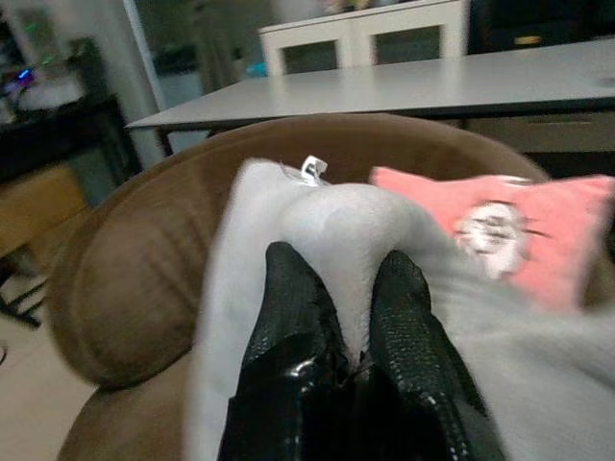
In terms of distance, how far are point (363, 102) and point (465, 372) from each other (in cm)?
92.0

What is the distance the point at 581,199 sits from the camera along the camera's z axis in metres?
0.402

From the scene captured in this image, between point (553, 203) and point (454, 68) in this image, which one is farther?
point (454, 68)

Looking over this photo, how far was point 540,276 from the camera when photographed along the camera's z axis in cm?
39.9

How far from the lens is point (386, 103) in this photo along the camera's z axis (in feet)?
2.880

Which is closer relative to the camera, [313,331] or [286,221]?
[313,331]

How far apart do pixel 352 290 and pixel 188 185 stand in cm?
76.4

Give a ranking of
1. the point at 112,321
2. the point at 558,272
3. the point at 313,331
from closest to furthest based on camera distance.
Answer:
the point at 313,331, the point at 558,272, the point at 112,321

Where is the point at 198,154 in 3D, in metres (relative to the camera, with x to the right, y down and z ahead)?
(-0.229, -0.157, 0.817)

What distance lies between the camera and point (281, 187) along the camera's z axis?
135mm

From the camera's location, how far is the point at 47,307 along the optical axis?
2.129 feet

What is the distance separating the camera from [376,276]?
2.81 inches

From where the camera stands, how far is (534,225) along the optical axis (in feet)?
1.337

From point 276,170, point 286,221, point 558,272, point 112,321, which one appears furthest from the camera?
point 112,321

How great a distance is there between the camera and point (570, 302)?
40.2 centimetres

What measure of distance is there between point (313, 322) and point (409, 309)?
0.016 metres

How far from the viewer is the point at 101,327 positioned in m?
0.658

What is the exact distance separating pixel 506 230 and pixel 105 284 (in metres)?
0.618

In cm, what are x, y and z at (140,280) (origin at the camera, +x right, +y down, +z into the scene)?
(-30.2, 9.2, 70.6)

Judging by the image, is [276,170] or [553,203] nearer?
[276,170]

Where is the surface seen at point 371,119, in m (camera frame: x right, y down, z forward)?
(0.128, -0.222, 0.791)

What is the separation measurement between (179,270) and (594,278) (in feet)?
2.157

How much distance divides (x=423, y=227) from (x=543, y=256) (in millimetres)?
370
